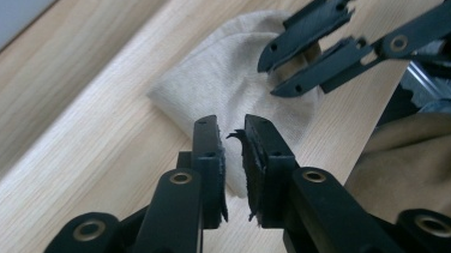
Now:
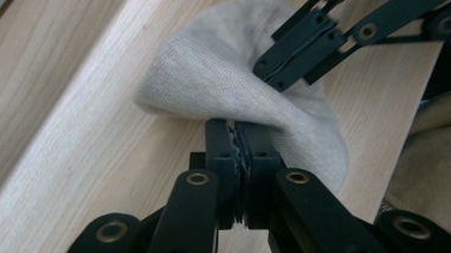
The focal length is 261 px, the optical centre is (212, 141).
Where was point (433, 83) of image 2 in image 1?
[383, 117]
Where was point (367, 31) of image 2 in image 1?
moved
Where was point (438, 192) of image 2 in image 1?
[376, 200]
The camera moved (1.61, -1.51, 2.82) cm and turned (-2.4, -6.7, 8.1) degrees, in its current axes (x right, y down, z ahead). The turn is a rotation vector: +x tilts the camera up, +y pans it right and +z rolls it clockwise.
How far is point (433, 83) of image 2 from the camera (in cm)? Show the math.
In image 1: (383, 117)
Lens distortion: small
With the camera's turn undone = (383, 117) rotated by (2.4, 6.7, -8.1) degrees = (425, 75)
Parallax in x = 425 - 433 = -8 px, too small to triangulate
Depth by eye ≈ 23.6 cm
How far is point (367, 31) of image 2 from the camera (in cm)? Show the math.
In image 1: it moved, so can't triangulate
Depth by eye ≈ 9.4 cm
